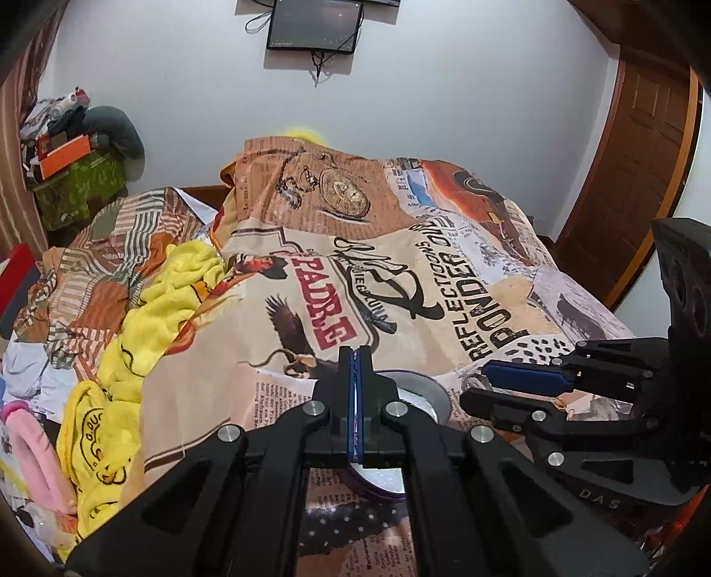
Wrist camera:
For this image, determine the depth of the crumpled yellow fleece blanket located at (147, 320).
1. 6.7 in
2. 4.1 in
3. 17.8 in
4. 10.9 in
4. 10.9 in
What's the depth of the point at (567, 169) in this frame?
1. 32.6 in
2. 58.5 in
2. 58.5 in
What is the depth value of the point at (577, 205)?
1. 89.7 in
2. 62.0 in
2. 62.0 in
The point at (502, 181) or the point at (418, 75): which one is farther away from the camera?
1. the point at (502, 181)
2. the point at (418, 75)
1. the point at (502, 181)
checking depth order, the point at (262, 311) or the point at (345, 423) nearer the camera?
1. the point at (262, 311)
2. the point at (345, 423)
2. the point at (345, 423)
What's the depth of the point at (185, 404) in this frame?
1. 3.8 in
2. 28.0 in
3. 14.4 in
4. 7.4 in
4. 7.4 in
